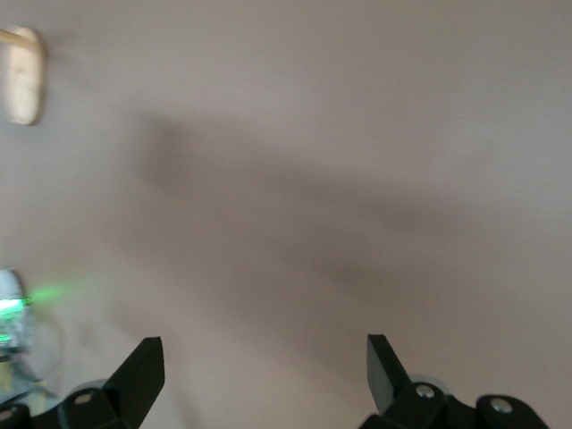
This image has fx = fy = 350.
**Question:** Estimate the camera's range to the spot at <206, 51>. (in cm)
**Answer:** 53.3 cm

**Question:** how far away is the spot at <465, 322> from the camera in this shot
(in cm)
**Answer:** 39.1 cm

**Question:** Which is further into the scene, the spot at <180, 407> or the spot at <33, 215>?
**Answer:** the spot at <33, 215>

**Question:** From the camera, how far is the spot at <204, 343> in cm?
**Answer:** 61.4 cm

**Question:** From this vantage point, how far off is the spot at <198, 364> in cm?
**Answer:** 62.8 cm

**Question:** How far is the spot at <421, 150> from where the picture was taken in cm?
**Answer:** 39.4 cm

